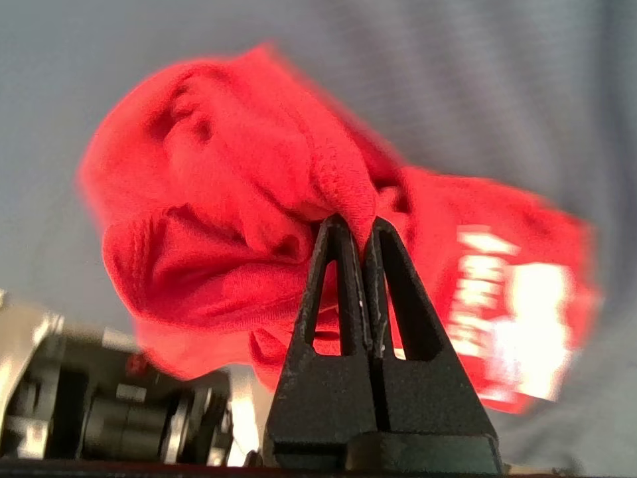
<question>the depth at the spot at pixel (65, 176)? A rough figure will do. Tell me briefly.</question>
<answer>The depth of the spot at pixel (65, 176) is 25 cm.</answer>
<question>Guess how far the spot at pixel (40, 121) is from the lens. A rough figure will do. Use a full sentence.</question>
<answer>The camera sees the spot at pixel (40, 121) at a depth of 25 cm.</answer>
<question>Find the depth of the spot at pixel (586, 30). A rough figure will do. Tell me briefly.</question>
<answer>The depth at the spot at pixel (586, 30) is 27 cm.</answer>
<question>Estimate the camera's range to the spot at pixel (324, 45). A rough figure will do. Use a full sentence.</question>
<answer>The camera sees the spot at pixel (324, 45) at a depth of 26 cm.</answer>
